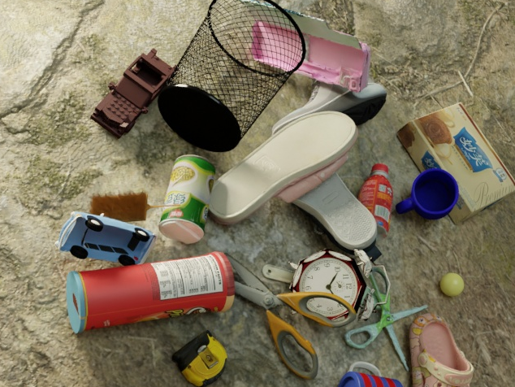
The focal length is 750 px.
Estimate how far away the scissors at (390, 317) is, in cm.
119.4
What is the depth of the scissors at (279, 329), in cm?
109.9
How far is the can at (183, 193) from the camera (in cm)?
112.5
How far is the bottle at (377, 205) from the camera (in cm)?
128.3
